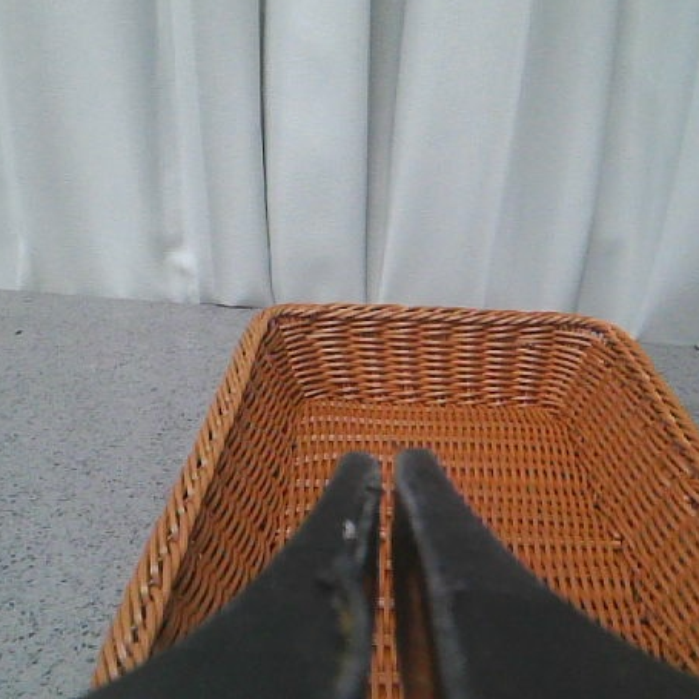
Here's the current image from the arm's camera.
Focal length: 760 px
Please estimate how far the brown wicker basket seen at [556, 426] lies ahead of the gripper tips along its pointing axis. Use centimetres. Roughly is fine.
33 centimetres forward.
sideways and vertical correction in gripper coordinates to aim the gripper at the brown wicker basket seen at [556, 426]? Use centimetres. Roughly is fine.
You'd move 11 centimetres to the right and 16 centimetres down.
